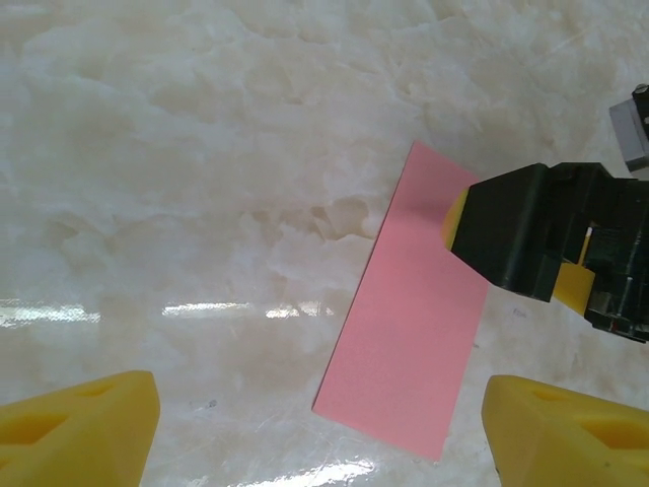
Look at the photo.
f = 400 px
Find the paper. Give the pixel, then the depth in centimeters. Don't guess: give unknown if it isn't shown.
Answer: [411, 315], 26 centimeters
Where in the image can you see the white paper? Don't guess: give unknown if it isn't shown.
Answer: unknown
